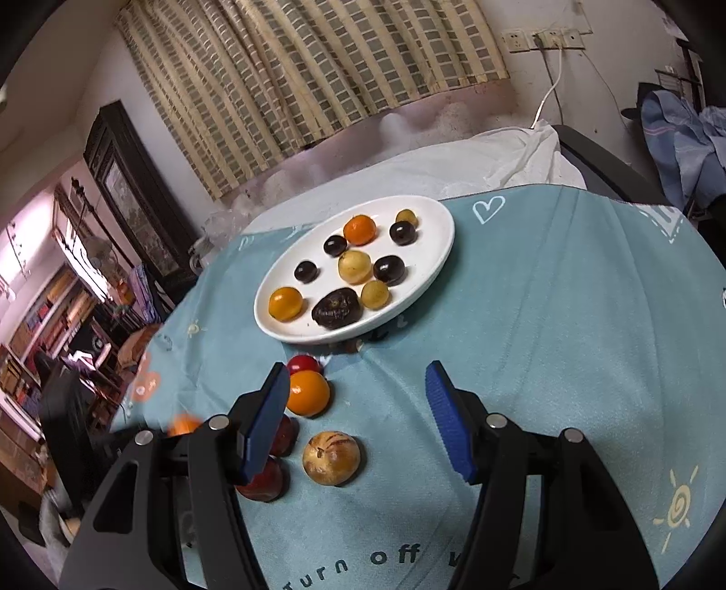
### What's the spatial distance between the spot at pixel (x=135, y=318) and the tan fruit seen at (x=332, y=457)?
Estimated: 122.5 in.

### Which is farther out, the spot at pixel (x=334, y=347) or the striped curtain seen at (x=317, y=68)?
The striped curtain seen at (x=317, y=68), it's more distant.

### Report the depth value at the small orange seen at (x=308, y=392).
Estimated at 8.1 in.

### The spot at pixel (x=135, y=318) or the tan fruit seen at (x=332, y=457), which one's closer?
The closer one is the tan fruit seen at (x=332, y=457).

### Which is the closer of the two, the teal cloth seen at (x=544, y=341) or the spot at pixel (x=215, y=382)?
The teal cloth seen at (x=544, y=341).

### So is the spot at pixel (x=445, y=230) further from the camera than 20 in, would you say?
No

### Work out how far the small orange seen at (x=308, y=392) is from the teal cloth seen at (x=544, y=341).
About 6.9 in, straight-line.

### Along the viewing direction, how far away is the spot at pixel (x=292, y=217)?
It's about 25.5 in away.

